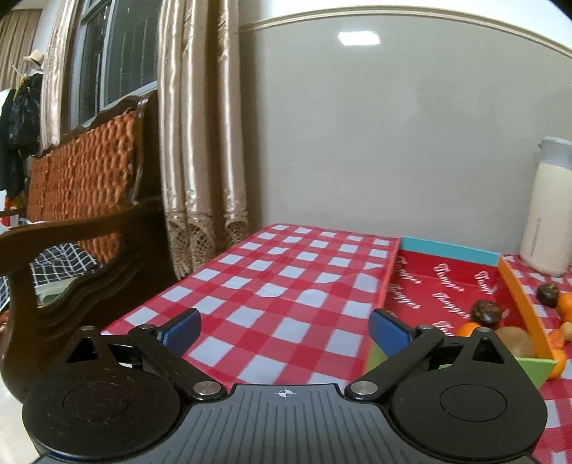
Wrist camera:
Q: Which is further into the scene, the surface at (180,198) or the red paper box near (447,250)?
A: The surface at (180,198)
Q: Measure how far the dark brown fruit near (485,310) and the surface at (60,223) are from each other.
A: 716 millimeters
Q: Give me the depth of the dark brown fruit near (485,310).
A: 231 millimeters
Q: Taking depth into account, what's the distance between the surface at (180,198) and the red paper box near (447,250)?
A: 558 millimeters
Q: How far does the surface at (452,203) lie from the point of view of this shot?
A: 500 millimeters
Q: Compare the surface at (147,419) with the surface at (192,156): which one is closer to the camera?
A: The surface at (147,419)
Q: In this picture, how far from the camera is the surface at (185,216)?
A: 603 millimeters
